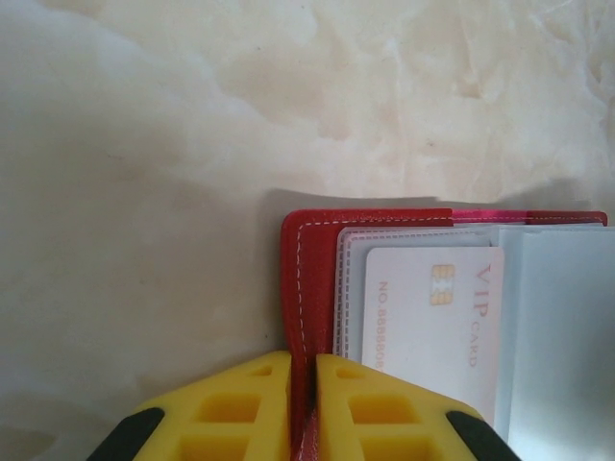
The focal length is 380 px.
Out of point column 476, row 117 and point column 61, row 117, closest to the camera is point column 61, row 117.
Out of point column 312, row 415 and point column 276, row 403, closest to the camera is point column 276, row 403.
Out of point column 425, row 165 and point column 121, row 120, closest to the camera is point column 121, row 120.
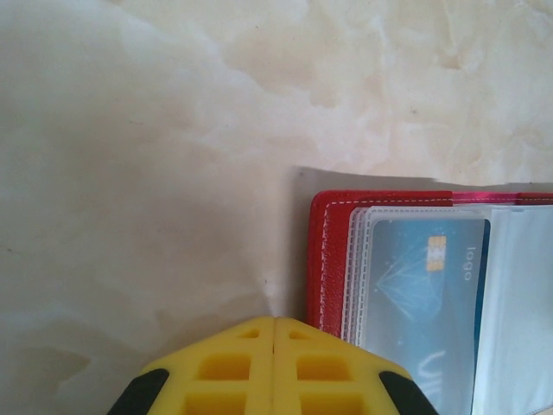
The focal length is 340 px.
Out of point column 306, row 81 and point column 206, row 350, closest to the camera is point column 206, row 350.
